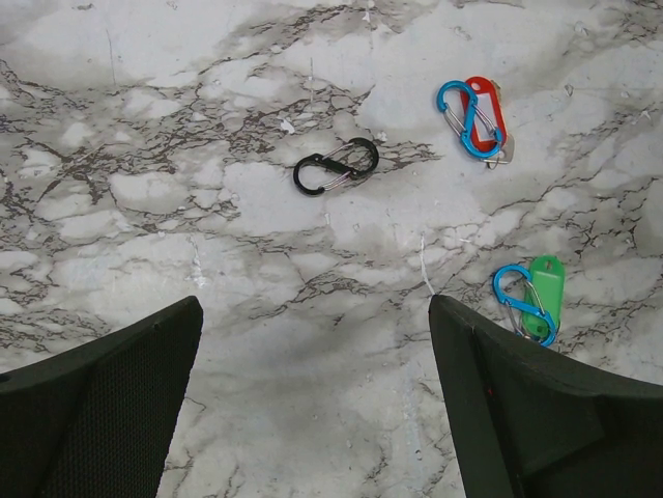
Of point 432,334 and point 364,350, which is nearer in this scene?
point 432,334

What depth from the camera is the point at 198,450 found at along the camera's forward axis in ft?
0.683

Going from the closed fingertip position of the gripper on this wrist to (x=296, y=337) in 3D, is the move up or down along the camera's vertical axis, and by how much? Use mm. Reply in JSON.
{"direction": "down", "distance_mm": 27}

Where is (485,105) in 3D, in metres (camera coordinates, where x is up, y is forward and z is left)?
(0.092, 0.248, -0.092)

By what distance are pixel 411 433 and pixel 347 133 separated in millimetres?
174

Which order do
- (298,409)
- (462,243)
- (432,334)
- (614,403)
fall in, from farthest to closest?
(462,243) > (298,409) > (432,334) > (614,403)

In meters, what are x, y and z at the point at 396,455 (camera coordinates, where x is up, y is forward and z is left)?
(-0.111, 0.223, -0.034)

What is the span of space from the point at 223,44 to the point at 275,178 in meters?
0.083

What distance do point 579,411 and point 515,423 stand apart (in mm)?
24

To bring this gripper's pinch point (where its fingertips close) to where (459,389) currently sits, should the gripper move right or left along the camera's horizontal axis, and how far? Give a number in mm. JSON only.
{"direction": "right", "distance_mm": 43}

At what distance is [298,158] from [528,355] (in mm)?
173

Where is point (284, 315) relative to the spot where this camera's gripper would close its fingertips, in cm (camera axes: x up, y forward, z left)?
(-1.5, 7.2, 2.0)

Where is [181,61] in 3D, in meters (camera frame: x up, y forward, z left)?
(0.108, 0.226, 0.086)

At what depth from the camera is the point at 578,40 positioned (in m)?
0.266

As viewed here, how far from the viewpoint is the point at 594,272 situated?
0.825 feet

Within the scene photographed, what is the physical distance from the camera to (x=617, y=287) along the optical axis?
25.3 cm

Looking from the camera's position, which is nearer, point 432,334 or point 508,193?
point 432,334

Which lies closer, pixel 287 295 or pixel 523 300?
pixel 287 295

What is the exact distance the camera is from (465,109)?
24.6 cm

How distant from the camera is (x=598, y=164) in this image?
0.851ft

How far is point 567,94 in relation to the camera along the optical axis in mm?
261

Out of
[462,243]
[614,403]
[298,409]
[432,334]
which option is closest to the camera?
[614,403]

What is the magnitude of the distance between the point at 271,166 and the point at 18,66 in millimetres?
142

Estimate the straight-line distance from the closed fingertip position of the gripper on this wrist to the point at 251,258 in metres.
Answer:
0.083

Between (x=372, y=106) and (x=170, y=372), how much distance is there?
0.186 metres

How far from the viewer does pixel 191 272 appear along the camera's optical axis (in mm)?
216

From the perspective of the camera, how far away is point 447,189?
0.242 metres
